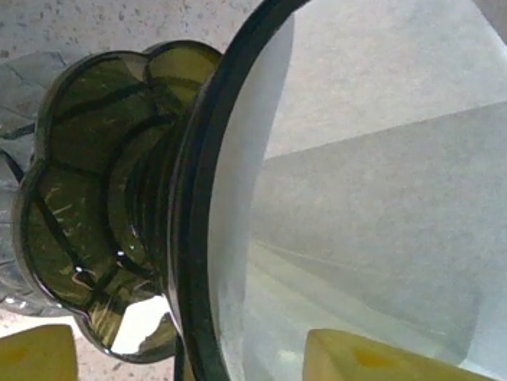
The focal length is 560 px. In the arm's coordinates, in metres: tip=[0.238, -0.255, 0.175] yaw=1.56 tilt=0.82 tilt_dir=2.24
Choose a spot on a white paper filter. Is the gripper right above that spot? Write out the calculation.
White paper filter: at (398, 168)
Spot straight below the gripper: (188, 357)
Gap right in the picture ≈ 0.073 m
Gap up in the picture ≈ 0.030 m
Picture right, in the arm's axes = (cos(yaw), sin(yaw)) = (cos(1.56), sin(1.56)) = (0.011, 1.000)
Picture up, in the arm's axes = (-sin(yaw), cos(yaw)) = (-1.000, 0.011)
Move = gap right × picture right + gap up × picture up = 0.073 × (0.011, 1.000) + 0.030 × (-1.000, 0.011) = (-0.029, 0.073) m
Goal = tip + move = (0.238, -0.255) + (-0.029, 0.073) = (0.209, -0.182) m
Distance to move = √((-0.029)² + 0.073²) = 0.079 m
Lined up (within 0.02 m)? 0.079 ≥ 0.02, so no
